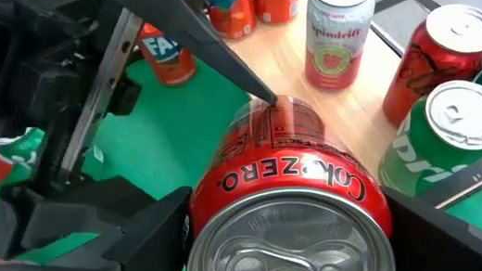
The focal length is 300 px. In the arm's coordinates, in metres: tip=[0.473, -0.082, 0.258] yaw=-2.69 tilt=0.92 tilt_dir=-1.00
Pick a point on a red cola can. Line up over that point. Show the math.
Red cola can: at (450, 51)
Where the gripper would land: (289, 201)
Gap right in the picture ≈ 0.129 m
Gap up in the picture ≈ 0.150 m
Picture right, in the arm's axes = (cos(yaw), sin(yaw)) = (cos(-2.69), sin(-2.69)) = (-0.900, -0.436)
Picture up, in the arm's axes = (-sin(yaw), cos(yaw)) = (0.436, -0.900)
Move = gap right × picture right + gap up × picture up = 0.129 × (-0.900, -0.436) + 0.150 × (0.436, -0.900) = (-0.051, -0.191) m
Goal = tip + move = (0.473, -0.082) + (-0.051, -0.191) = (0.422, -0.273) m
Distance to move = √((-0.051)² + (-0.191)²) = 0.198 m
Lined up already (within 0.02 m)? 0.198 ≥ 0.02, so no
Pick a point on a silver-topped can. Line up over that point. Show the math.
Silver-topped can: at (453, 128)
Where the gripper would land: (289, 201)
Gap right in the picture ≈ 0.108 m
Gap up in the picture ≈ 0.076 m
Picture right, in the arm's axes = (cos(yaw), sin(yaw)) = (cos(-2.69), sin(-2.69)) = (-0.900, -0.436)
Picture up, in the arm's axes = (-sin(yaw), cos(yaw)) = (0.436, -0.900)
Move = gap right × picture right + gap up × picture up = 0.108 × (-0.900, -0.436) + 0.076 × (0.436, -0.900) = (-0.064, -0.115) m
Goal = tip + move = (0.473, -0.082) + (-0.064, -0.115) = (0.409, -0.197) m
Distance to move = √((-0.064)² + (-0.115)²) = 0.132 m
Lined up already (within 0.02 m)? 0.132 ≥ 0.02, so no
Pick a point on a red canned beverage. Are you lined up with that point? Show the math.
Red canned beverage: at (169, 58)
Where the gripper would land: (289, 201)
Gap right in the picture ≈ -0.163 m
Gap up in the picture ≈ 0.280 m
Picture right, in the arm's axes = (cos(yaw), sin(yaw)) = (cos(-2.69), sin(-2.69)) = (-0.900, -0.436)
Picture up, in the arm's axes = (-sin(yaw), cos(yaw)) = (0.436, -0.900)
Move = gap right × picture right + gap up × picture up = -0.163 × (-0.900, -0.436) + 0.280 × (0.436, -0.900) = (0.269, -0.181) m
Goal = tip + move = (0.473, -0.082) + (0.269, -0.181) = (0.742, -0.263) m
Distance to move = √(0.269² + (-0.181)²) = 0.324 m
Lined up (within 0.02 m)? 0.324 ≥ 0.02, so no
